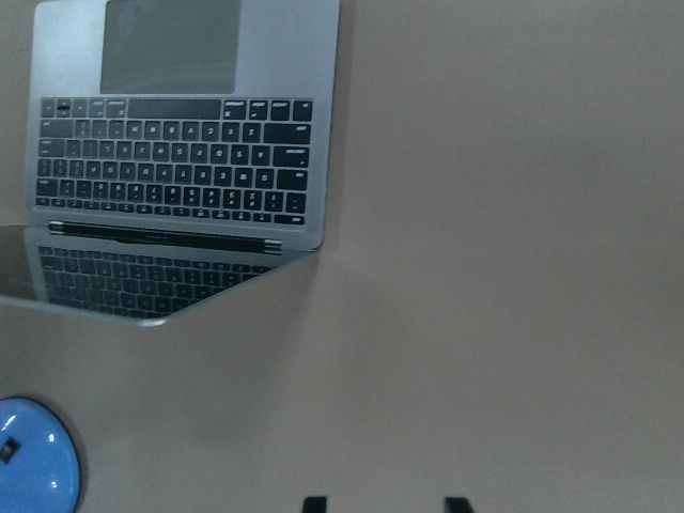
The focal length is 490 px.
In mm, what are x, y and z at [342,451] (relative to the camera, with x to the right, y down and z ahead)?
(-1, 160, 403)

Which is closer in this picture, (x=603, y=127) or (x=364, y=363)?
(x=603, y=127)

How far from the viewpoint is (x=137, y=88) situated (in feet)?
1.448

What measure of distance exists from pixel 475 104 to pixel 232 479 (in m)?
0.371

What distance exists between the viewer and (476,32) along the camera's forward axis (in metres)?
0.369

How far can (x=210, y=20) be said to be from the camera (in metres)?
0.421

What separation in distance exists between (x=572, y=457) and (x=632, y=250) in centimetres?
15.4

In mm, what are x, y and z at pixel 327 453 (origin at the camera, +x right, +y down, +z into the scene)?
(-13, 164, 406)

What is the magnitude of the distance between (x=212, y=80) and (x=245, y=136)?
0.058 meters

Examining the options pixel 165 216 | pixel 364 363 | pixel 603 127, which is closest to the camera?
pixel 603 127

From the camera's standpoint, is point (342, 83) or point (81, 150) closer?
point (342, 83)

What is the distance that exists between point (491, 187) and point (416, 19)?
0.466 ft

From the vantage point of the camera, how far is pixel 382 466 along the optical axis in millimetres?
394

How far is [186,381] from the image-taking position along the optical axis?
0.442 metres

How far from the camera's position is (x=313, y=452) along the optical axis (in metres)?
0.410

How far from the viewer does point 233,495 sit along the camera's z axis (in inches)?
16.98

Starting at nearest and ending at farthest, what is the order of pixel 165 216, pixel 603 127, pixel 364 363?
1. pixel 603 127
2. pixel 364 363
3. pixel 165 216

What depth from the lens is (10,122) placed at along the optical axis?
1.619 feet

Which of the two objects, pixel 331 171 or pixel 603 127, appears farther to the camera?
pixel 331 171

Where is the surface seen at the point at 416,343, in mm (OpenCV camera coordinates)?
(57, 69, 385)

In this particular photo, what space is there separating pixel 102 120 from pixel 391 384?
0.349 m

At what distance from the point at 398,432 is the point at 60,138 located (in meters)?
0.406

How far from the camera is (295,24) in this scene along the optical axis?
15.76 inches
